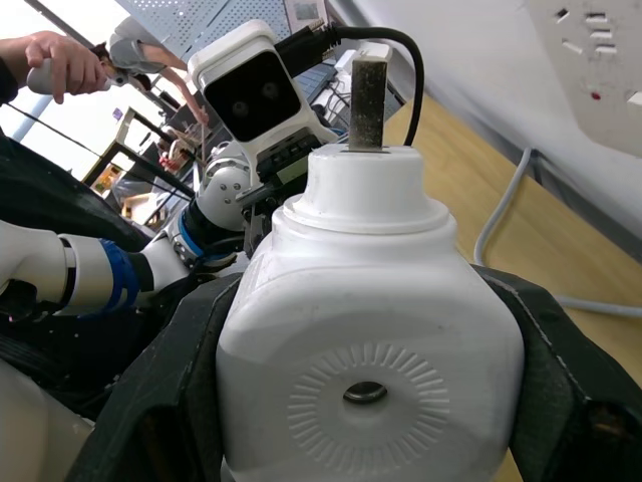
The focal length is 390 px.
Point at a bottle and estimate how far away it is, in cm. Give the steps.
Pixel: (371, 355)
Opposite edges: (229, 313), (511, 313)
Size in the image = 511 - 229 = 282 px
True size ≈ 5.0 cm
Depth = focal length × true size / size in the image = 390 × 5.0 / 282 = 6.9 cm
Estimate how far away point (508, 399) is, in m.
0.070
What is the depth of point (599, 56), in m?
0.186
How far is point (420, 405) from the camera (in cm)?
7.1
